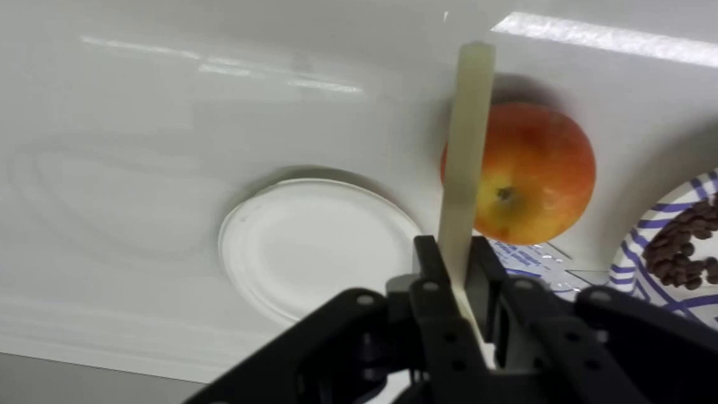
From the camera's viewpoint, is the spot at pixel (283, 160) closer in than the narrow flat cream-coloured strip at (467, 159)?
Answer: no
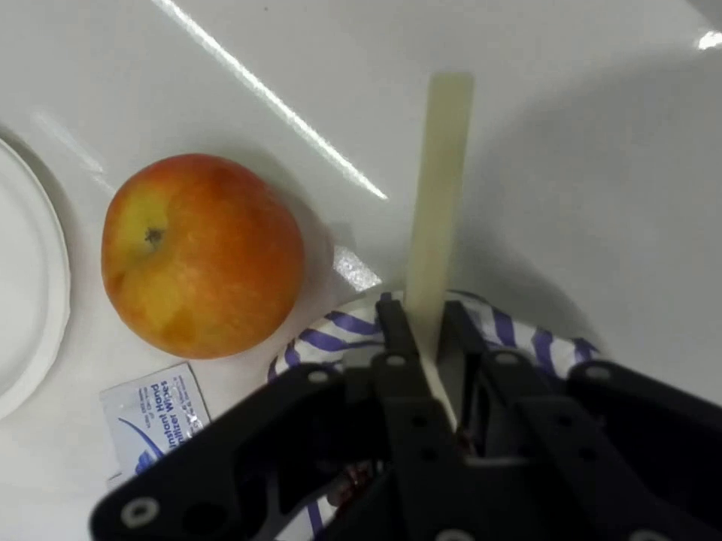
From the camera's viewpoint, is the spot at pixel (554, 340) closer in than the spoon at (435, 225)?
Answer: no
